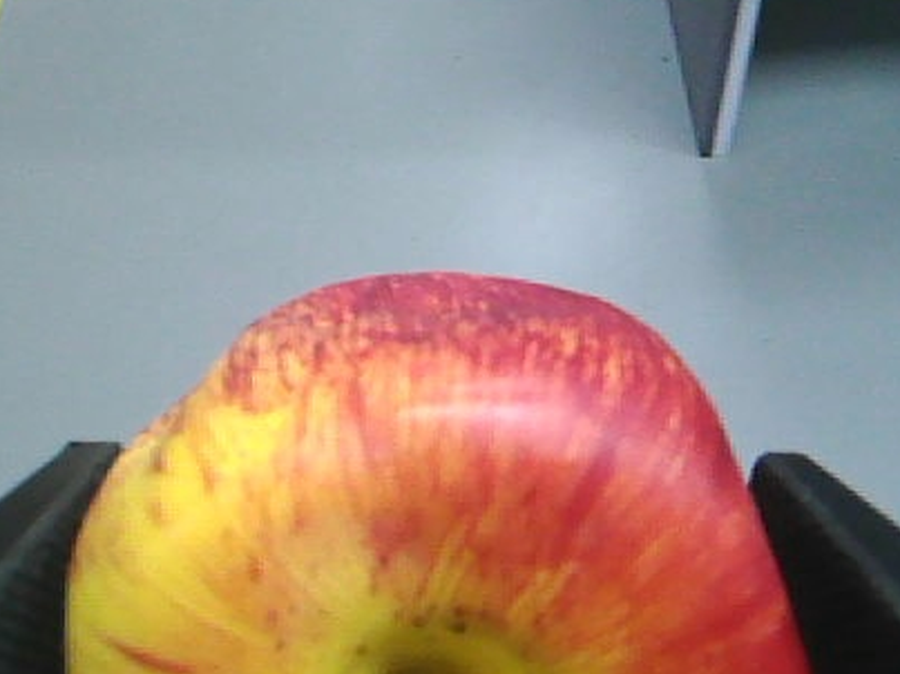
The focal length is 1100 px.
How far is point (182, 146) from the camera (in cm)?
147.3
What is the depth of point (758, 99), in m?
1.435
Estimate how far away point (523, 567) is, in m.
0.098
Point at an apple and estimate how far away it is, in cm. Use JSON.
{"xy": [434, 567], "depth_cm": 9.6}
